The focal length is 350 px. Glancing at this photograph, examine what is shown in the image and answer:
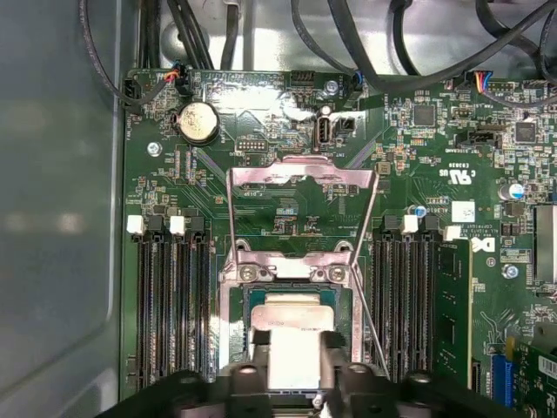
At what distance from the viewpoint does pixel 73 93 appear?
0.140 meters

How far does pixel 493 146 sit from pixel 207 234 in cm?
16.5

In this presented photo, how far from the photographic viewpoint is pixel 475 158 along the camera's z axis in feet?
0.626

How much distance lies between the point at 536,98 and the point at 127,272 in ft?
0.806

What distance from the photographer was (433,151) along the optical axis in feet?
0.624

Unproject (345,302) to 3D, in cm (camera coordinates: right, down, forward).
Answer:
(3.6, 4.7, 18.4)

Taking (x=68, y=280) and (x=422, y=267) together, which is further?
(x=422, y=267)

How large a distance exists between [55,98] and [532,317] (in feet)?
0.835

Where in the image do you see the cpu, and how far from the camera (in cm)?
[292, 328], 17.7 cm

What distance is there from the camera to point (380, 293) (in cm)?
18.6

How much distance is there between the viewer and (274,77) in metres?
0.188

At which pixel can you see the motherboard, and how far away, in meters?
[156, 186], 0.185 meters

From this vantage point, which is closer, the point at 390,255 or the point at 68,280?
the point at 68,280

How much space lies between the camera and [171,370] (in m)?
0.181

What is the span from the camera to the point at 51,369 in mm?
129

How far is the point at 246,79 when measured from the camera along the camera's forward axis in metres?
0.188

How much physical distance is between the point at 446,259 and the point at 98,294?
6.78 inches

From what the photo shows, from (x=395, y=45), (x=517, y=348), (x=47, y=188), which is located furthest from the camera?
(x=395, y=45)

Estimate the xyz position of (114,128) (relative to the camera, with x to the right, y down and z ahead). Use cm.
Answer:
(-8.4, -4.4, 17.7)
